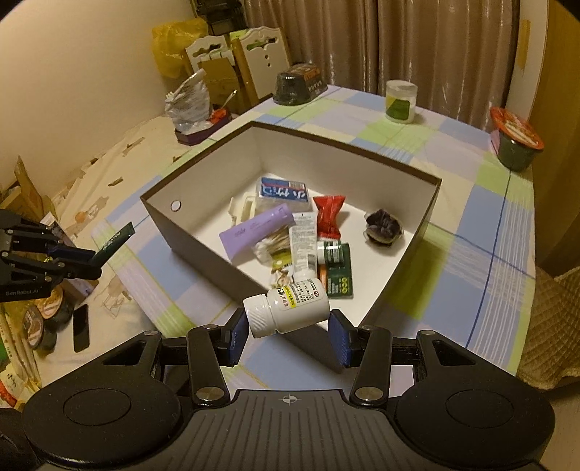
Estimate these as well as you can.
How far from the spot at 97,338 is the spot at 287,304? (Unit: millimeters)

778

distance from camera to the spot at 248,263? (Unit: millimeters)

388

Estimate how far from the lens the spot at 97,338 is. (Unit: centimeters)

61.8

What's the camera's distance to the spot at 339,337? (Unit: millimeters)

106

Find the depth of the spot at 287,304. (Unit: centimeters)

12.5

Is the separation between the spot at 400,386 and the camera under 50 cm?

yes

